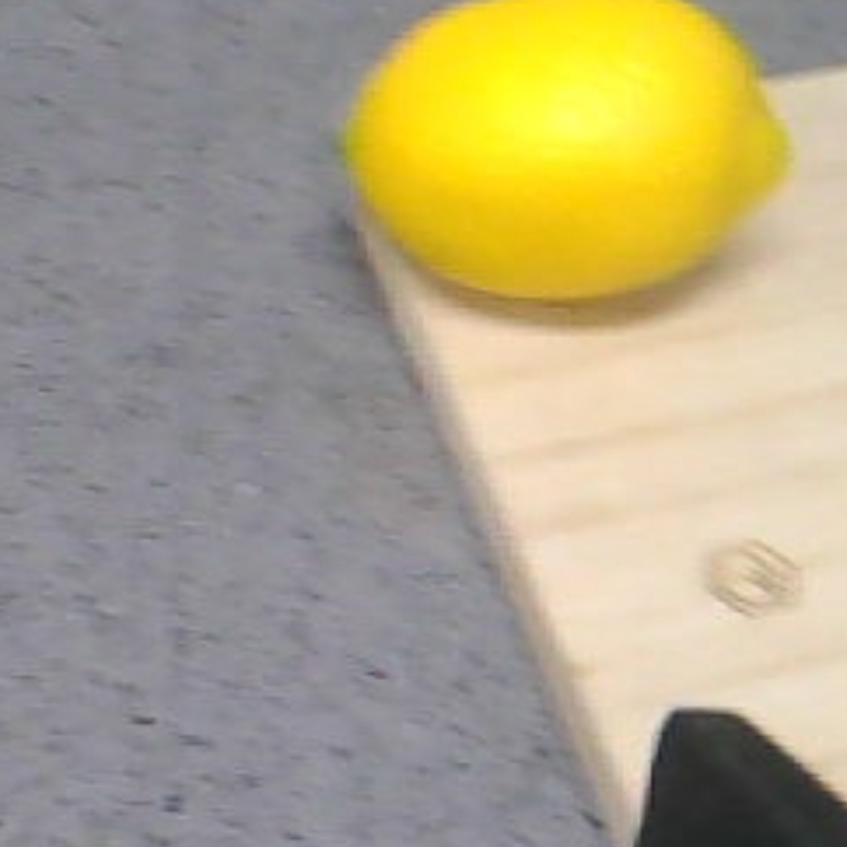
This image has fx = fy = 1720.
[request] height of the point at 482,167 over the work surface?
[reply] Around 65mm.
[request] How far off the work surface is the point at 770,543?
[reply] Around 19mm.
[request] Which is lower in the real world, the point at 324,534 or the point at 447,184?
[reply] The point at 324,534.
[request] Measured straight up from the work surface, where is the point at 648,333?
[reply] Around 19mm.
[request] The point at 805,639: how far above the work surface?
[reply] Around 19mm.
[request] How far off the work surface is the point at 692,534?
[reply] Around 18mm.
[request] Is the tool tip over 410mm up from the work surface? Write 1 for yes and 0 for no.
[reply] 0.
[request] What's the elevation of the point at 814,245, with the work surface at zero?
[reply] Around 18mm.
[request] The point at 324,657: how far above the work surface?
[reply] Around 0mm.
